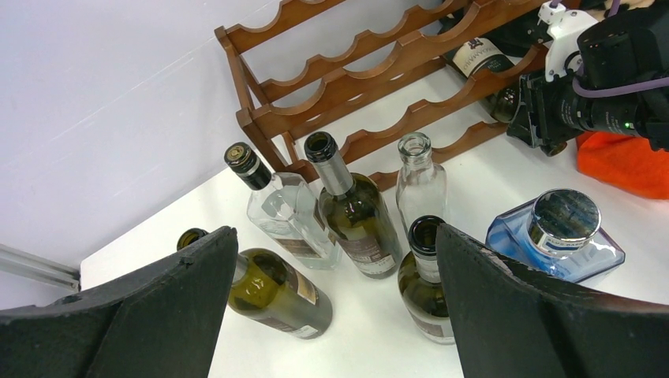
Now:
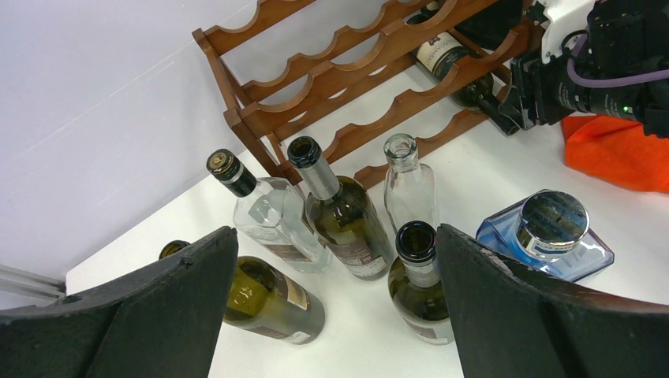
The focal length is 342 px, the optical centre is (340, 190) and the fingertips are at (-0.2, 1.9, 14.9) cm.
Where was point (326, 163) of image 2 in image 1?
[341, 159]
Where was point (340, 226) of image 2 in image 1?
[351, 222]
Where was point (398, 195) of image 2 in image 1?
[410, 193]
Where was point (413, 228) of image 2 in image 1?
[426, 222]
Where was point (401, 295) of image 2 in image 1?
[410, 291]
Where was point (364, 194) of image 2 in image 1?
[377, 192]
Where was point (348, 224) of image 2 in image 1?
[359, 221]
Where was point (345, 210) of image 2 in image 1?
[358, 206]
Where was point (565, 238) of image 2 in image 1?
[577, 235]
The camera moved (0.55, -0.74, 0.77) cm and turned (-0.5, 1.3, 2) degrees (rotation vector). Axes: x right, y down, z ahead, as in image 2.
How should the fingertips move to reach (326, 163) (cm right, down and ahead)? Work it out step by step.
Same point in image 1: (341, 159)
Lens distortion: small
With the camera's turn undone = (341, 159) rotated by (0.5, -1.3, -2) degrees = (332, 156)
Disparity in y = 156 - 163 = -7 px, too small to triangulate
Depth ~ 31.0 cm
Right of the camera = (x - centre x) * depth / focal length = (326 - 340) * 31.0 / 342 = -1.3 cm
Down from the camera = (y - centre y) * depth / focal length = (163 - 190) * 31.0 / 342 = -2.4 cm
From the fingertips = (right, down, depth) - fingertips = (-1.3, -2.4, 31.0) - (-0.2, 1.9, 14.9) = (-1.1, -4.3, 16.1) cm
Would closing now pinch that exact spot? no
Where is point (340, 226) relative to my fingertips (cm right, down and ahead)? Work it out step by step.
Same point in image 1: (351, 222)
Lens distortion: small
With the camera's turn undone = (351, 222) rotated by (0.5, -1.3, -2) degrees = (344, 219)
Disparity in y = 219 - 226 = -7 px, too small to triangulate
Depth ~ 36.1 cm
Right of the camera = (x - centre x) * depth / focal length = (340 - 340) * 36.1 / 342 = 0.0 cm
Down from the camera = (y - centre y) * depth / focal length = (226 - 190) * 36.1 / 342 = 3.8 cm
From the fingertips = (right, down, depth) - fingertips = (0.0, 3.8, 36.1) - (-0.2, 1.9, 14.9) = (0.2, 1.9, 21.2) cm
Would closing now pinch that exact spot? no
